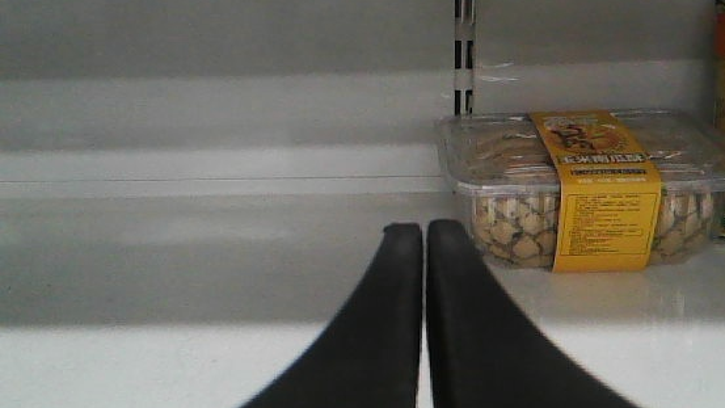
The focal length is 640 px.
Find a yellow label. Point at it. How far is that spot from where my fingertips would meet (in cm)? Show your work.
Where the fingertips would meet: pixel (423, 269), depth ~ 12.0 cm
Yellow label: pixel (610, 181), depth ~ 48.4 cm
Forward = object depth - fingertip depth = 48.4 - 12.0 = 36.4 cm
Right of the fingertips ~ 14.0 cm
Down from the fingertips ~ 2.4 cm
Straight-line distance = sqrt(forward**2 + right**2 + down**2) = sqrt(36.4**2 + 14.0**2 + 2.4**2) = 39.1 cm
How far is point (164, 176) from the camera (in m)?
0.664
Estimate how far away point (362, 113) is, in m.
0.642
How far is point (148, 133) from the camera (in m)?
0.649
